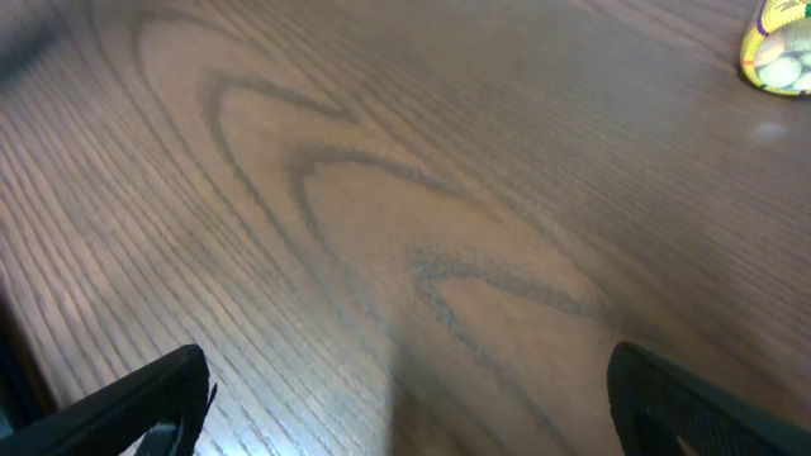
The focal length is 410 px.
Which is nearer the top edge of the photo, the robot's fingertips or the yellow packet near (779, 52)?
The yellow packet near (779, 52) is nearer the top of the photo than the robot's fingertips.

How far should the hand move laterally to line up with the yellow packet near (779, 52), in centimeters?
Roughly 20.5 cm right for the yellow packet near (779, 52).

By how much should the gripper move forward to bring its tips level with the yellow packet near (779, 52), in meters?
It's 0.172 m.

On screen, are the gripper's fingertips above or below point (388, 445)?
The gripper's fingertips appear above point (388, 445) in the image.

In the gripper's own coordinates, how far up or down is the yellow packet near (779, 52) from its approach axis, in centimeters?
The up/down offset of the yellow packet near (779, 52) from the tool axis, in gripper coordinates, is 6.5 cm up.

